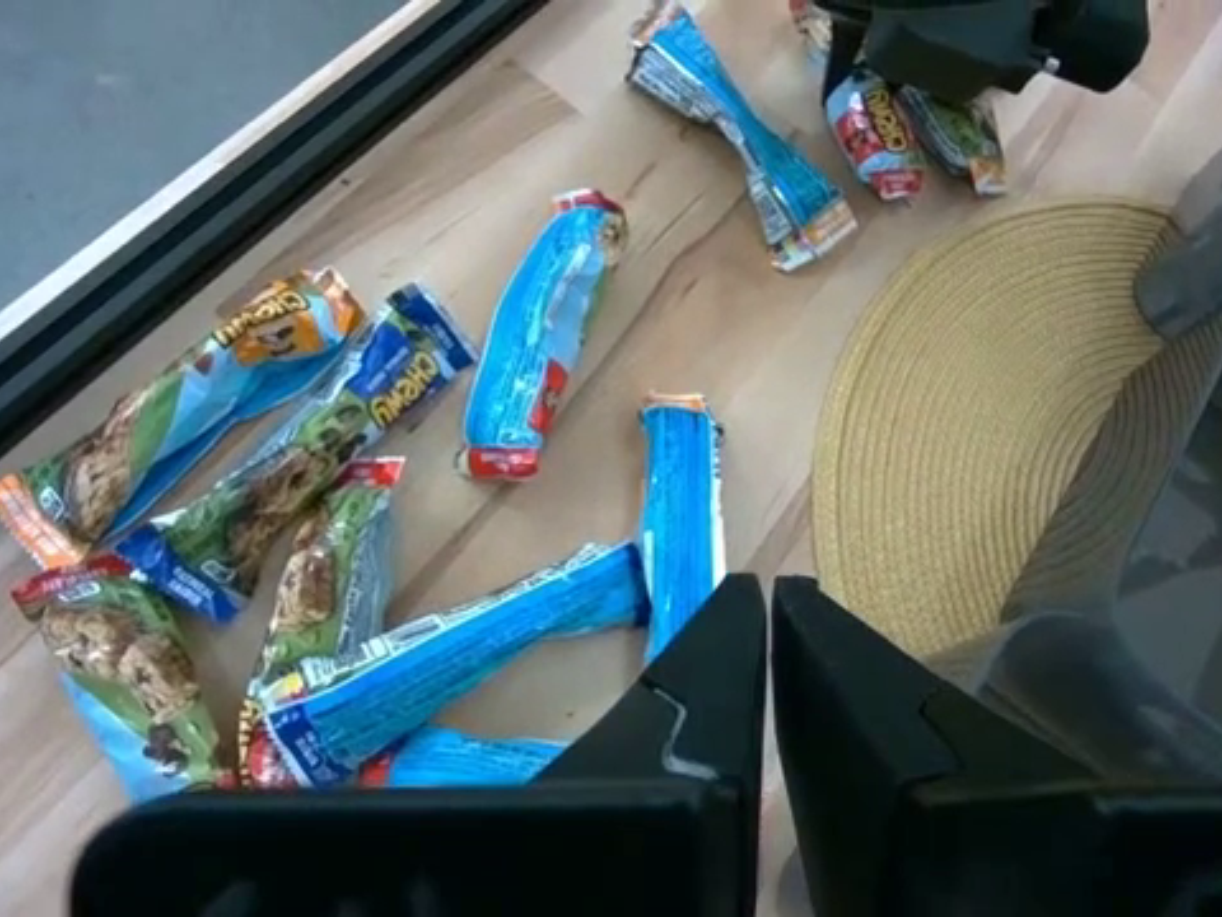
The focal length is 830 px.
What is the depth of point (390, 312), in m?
0.300
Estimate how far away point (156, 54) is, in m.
1.238
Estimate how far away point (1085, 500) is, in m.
0.336
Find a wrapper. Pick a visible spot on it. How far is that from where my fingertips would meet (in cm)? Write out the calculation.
Where the fingertips would meet: at (768, 610), depth ≈ 11.0 cm
Wrapper: at (77, 497), depth ≈ 25.9 cm
Ahead = object depth - fingertip depth = 25.9 - 11.0 = 14.9 cm
Right of the fingertips ≈ -20.5 cm
Down from the fingertips ≈ -0.9 cm
Distance = √(ahead² + right² + down²) = √(14.9² + (-20.5)² + (-0.9)²) = 25.4 cm
